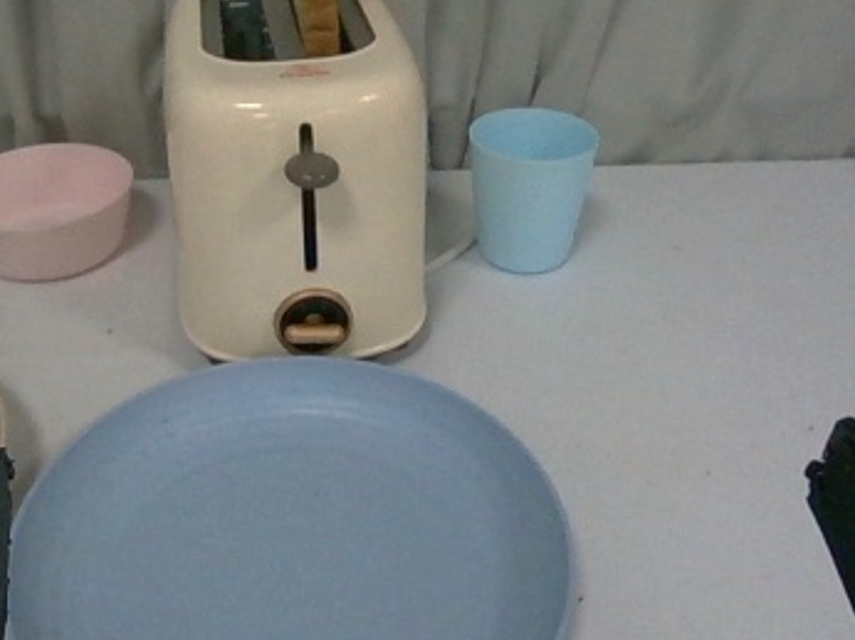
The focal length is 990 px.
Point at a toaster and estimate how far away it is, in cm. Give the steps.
Pixel: (300, 154)
Edge pixels: (170, 166), (427, 161)
Size in pixels = sqrt((427 - 170)^2 + (166 - 161)^2) = 257 px
Actual size ≈ 12.7 cm
Distance from the camera = focal length * actual size / size in pixels = 990 * 12.7 / 257 = 48.9 cm
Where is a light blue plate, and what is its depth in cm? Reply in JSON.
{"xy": [295, 567], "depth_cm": 41.4}
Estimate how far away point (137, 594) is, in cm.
40.2
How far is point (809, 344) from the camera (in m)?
0.549
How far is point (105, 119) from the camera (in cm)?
69.2
